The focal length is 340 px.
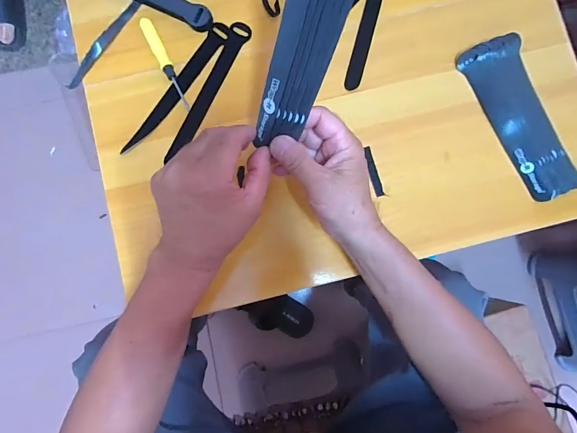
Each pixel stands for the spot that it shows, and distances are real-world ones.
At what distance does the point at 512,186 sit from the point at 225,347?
2.393ft

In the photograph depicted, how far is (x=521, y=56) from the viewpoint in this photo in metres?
0.426

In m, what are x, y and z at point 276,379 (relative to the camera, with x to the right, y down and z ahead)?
(-0.030, 0.375, 0.780)

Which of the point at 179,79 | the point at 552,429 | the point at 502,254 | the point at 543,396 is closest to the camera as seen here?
the point at 552,429

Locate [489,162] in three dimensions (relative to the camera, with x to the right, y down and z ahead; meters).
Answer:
(0.239, -0.064, 0.413)

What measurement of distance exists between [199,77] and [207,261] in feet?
0.790

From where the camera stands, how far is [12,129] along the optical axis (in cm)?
90.9

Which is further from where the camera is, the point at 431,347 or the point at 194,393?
the point at 194,393

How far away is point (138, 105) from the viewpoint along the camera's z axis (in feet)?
1.308

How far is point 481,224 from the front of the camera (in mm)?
414

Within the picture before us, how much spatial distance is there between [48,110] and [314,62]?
99.0cm

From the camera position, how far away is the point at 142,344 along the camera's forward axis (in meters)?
0.289

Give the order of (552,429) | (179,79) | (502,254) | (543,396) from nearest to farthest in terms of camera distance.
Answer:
(552,429), (179,79), (543,396), (502,254)

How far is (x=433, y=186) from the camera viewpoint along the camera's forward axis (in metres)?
0.413

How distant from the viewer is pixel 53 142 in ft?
3.132

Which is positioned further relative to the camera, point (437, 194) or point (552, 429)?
point (437, 194)

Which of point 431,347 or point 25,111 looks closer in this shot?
point 431,347

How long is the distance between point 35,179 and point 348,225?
1011 mm

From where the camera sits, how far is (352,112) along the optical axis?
16.16 inches

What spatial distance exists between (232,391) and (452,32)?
2.828ft

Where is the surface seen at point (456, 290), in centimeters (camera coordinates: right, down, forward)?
(20.8, 9.2, 42.8)

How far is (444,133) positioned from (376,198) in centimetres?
11.1

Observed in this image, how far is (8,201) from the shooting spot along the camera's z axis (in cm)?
91.1
